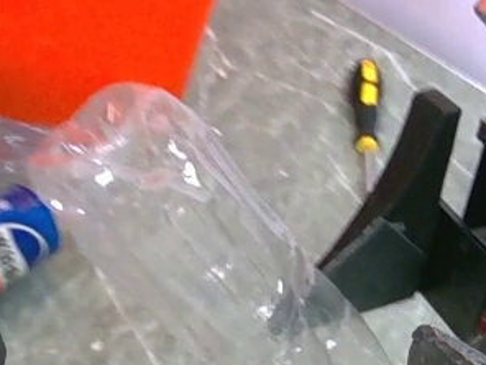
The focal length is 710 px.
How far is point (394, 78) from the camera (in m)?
0.70
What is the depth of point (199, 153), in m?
0.21
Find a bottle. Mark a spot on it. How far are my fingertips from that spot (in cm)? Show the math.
Where the fingertips would meet: at (202, 338), depth: about 14.9 cm
Bottle: at (173, 226), depth: about 21.1 cm
Forward = object depth - fingertip depth = 21.1 - 14.9 = 6.2 cm
Right of the fingertips: about -1.1 cm
Down from the fingertips: about -2.6 cm
Distance = sqrt(forward^2 + right^2 + down^2) = sqrt(6.2^2 + (-1.1)^2 + (-2.6)^2) = 6.8 cm
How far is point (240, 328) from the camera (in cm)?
22.8
